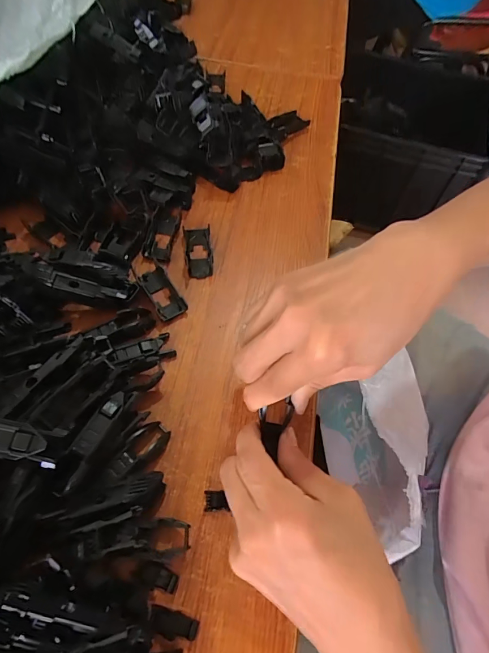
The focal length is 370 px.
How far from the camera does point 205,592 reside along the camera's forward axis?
20.8cm

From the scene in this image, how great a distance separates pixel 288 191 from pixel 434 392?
270 mm

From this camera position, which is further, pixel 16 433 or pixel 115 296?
pixel 115 296

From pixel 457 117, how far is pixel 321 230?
1.101 meters

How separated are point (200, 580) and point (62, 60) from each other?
0.429 meters

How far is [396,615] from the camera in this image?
16.8 centimetres

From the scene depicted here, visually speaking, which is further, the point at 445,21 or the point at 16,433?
the point at 445,21

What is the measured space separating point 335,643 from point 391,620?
0.093 ft

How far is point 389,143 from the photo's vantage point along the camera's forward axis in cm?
89.2

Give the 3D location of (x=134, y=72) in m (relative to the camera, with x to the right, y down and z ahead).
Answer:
(-0.111, -0.256, 0.374)

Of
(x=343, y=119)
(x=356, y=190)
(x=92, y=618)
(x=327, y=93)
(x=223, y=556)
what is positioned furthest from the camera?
(x=343, y=119)

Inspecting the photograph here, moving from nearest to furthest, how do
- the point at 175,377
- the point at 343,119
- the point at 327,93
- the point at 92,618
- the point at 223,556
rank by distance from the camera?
the point at 92,618 → the point at 223,556 → the point at 175,377 → the point at 327,93 → the point at 343,119

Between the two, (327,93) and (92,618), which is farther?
(327,93)

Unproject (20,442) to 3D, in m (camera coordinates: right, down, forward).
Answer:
(-0.112, 0.058, 0.185)

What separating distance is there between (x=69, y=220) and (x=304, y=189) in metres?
0.224

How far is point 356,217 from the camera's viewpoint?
41.00 inches

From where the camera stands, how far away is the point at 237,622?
20.1 centimetres

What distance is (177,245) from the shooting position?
329mm

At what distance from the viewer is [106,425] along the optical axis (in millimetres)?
222

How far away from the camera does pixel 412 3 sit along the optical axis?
100.7 centimetres

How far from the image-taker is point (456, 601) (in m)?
0.281

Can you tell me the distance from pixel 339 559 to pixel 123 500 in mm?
118

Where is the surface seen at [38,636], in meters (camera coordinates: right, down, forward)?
(-0.092, 0.138, 0.165)
